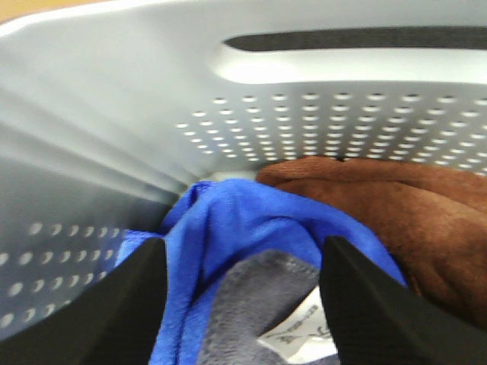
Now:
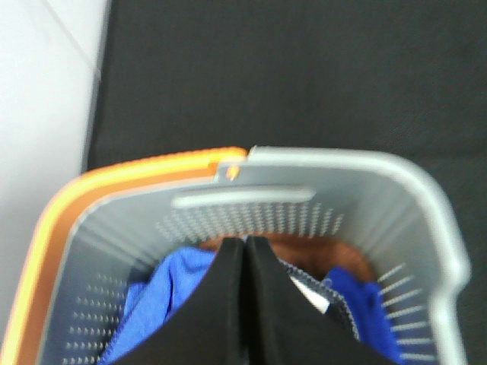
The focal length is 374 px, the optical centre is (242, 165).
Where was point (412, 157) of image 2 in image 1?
out of view
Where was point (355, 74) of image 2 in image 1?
out of view
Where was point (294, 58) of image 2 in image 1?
out of view
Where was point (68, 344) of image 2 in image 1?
out of view
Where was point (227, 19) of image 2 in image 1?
out of view
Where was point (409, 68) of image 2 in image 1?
out of view
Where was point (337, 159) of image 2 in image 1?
out of view
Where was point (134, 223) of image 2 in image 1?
[121, 109]
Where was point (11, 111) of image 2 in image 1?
out of view
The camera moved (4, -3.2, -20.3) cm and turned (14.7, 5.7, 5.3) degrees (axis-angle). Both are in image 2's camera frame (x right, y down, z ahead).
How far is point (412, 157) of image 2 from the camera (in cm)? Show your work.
Same point in image 1: out of view, so can't triangulate
Estimated depth ≈ 45.1 cm
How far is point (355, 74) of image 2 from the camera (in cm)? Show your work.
Same point in image 1: out of view, so can't triangulate
Estimated depth ≈ 50.6 cm
